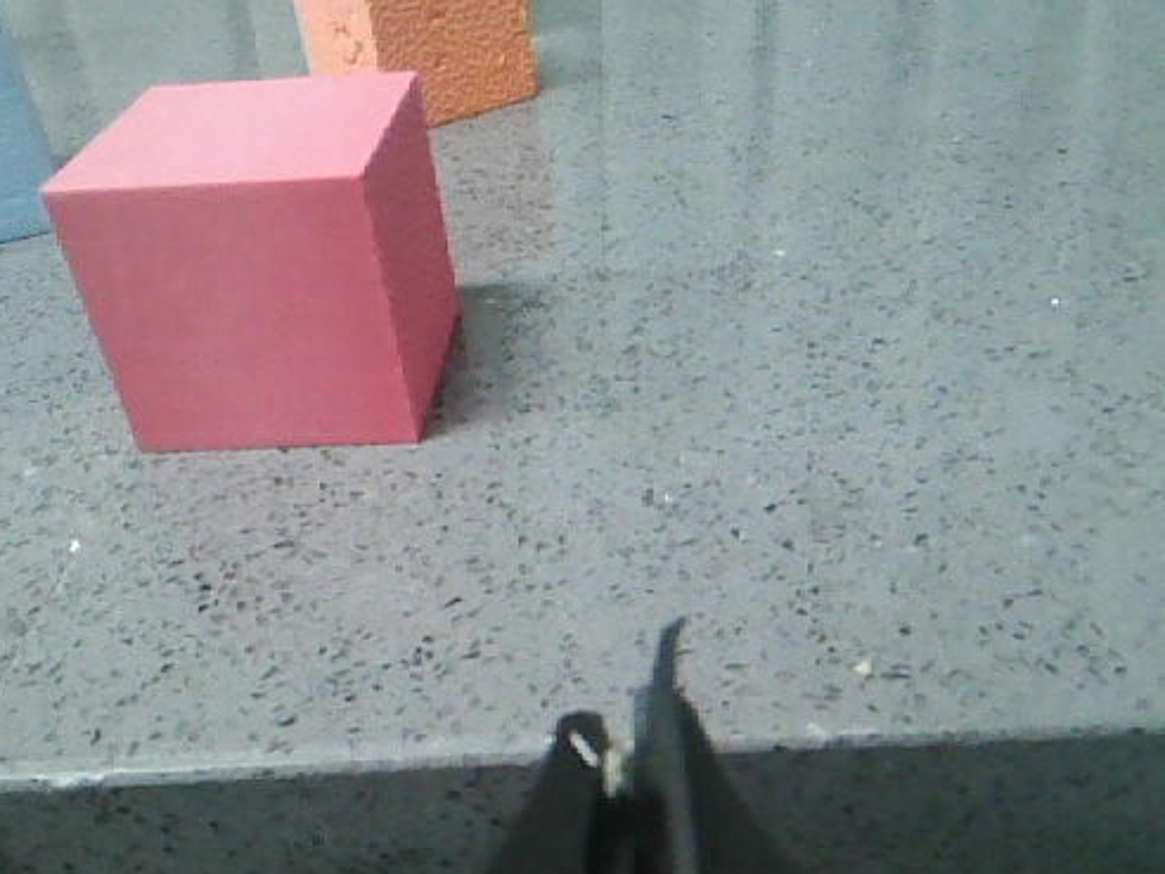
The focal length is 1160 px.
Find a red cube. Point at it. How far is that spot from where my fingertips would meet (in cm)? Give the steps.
Where the fingertips would meet: at (638, 799), depth ≈ 11.7 cm
Red cube: at (259, 259), depth ≈ 22.5 cm
Forward = object depth − fingertip depth = 22.5 − 11.7 = 10.8 cm
Right of the fingertips ≈ -7.0 cm
Down from the fingertips ≈ -7.4 cm
Distance = √(forward² + right² + down²) = √(10.8² + (-7.0)² + (-7.4)²) = 14.8 cm
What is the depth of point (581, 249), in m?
0.32
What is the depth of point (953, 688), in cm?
18.2
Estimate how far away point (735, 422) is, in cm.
24.6
